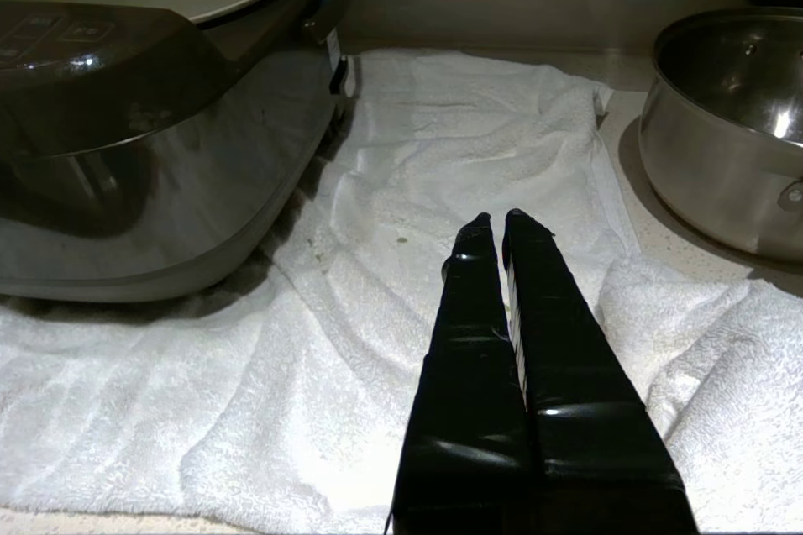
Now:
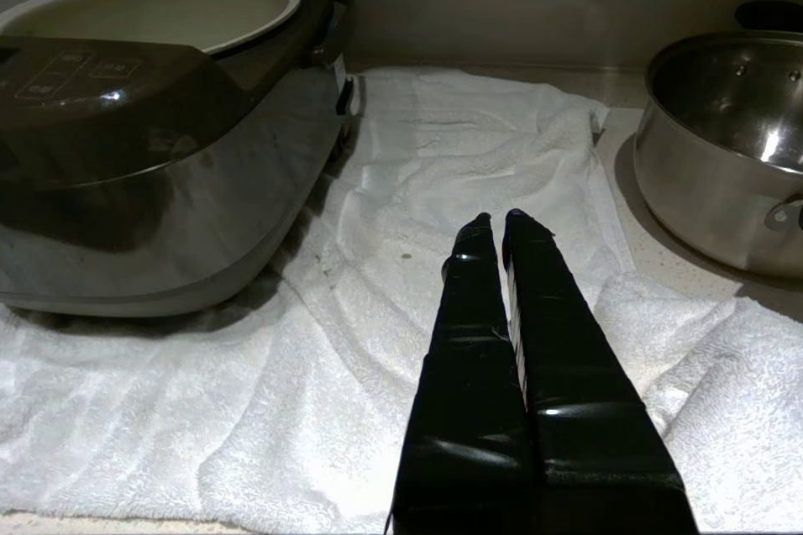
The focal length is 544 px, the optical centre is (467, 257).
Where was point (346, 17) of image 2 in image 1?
out of view
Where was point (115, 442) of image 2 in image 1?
[94, 432]
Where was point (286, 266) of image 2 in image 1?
[276, 250]
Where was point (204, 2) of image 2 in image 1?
out of view
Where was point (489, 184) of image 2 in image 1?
[489, 166]
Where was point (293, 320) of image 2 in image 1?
[283, 305]
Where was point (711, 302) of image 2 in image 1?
[722, 285]
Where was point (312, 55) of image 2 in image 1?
[302, 28]
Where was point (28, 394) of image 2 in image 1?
[2, 382]
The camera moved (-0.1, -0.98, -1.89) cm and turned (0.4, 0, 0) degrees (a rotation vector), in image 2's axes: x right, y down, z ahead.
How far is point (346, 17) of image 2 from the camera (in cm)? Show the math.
In image 1: out of view, so can't triangulate
Depth by eye: about 46.8 cm
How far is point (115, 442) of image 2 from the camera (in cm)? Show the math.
In image 1: (94, 432)
Lens distortion: small
Without the rotation = (94, 432) rotated by (-0.4, 0, 0) degrees = (93, 436)
Disparity in x = 93 - 115 = -22 px
Pixels from centre = 93 - 467 = -374 px
Depth = (focal length * move right - pixels from centre * move ahead) / disparity = (544 * (-0.1) - (-374) * (-1.89)) / (-22) = (-54.4 - 706.86) / (-22) = -761.26 / (-22) = 34.6 cm
